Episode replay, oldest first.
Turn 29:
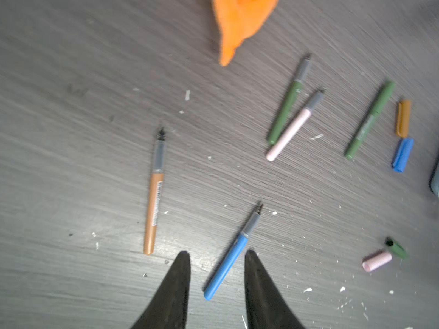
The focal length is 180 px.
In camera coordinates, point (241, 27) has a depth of 158 mm.
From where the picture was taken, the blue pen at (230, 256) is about 223 mm away.
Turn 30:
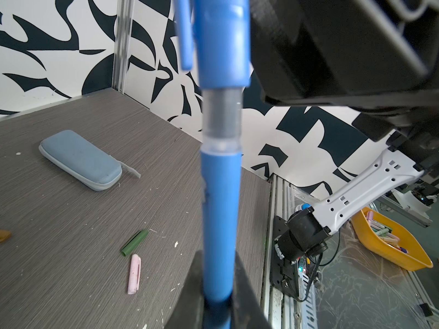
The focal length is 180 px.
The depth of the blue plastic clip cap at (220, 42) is 38 mm.
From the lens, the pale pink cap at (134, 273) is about 324 mm away.
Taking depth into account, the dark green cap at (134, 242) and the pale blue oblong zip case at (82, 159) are 209 mm apart.
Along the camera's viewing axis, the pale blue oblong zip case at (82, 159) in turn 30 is 396 mm out.
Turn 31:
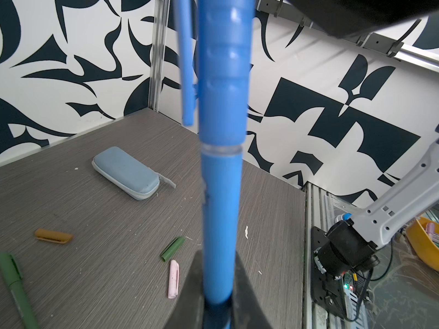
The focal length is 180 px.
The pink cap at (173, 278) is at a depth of 342 mm.
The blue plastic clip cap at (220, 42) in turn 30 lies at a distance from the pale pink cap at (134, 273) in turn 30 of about 382 mm.
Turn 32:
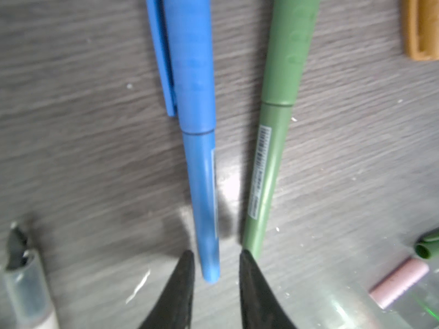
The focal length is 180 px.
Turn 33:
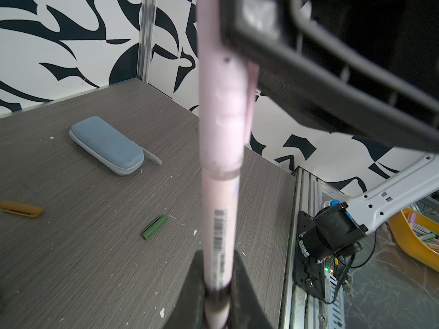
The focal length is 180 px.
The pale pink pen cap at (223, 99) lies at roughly 40 mm from the camera.
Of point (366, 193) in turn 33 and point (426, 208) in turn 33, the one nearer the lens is point (366, 193) in turn 33.
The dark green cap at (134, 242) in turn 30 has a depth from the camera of 359 mm.
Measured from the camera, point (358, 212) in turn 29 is 307 mm away.
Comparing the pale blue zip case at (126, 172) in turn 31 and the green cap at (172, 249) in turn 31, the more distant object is the pale blue zip case.
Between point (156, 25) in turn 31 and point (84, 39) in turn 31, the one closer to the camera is point (84, 39) in turn 31.
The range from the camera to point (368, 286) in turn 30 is 557 mm.
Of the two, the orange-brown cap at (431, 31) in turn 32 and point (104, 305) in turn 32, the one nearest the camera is the orange-brown cap at (431, 31) in turn 32.
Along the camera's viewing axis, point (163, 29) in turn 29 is 176 mm out.
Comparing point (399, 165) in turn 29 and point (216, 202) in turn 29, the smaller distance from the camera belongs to point (216, 202) in turn 29.
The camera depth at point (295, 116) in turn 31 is 636 mm.
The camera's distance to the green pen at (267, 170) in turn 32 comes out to 79 mm.
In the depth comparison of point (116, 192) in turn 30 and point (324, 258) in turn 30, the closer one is point (116, 192) in turn 30.
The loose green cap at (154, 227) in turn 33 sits 362 mm from the camera.
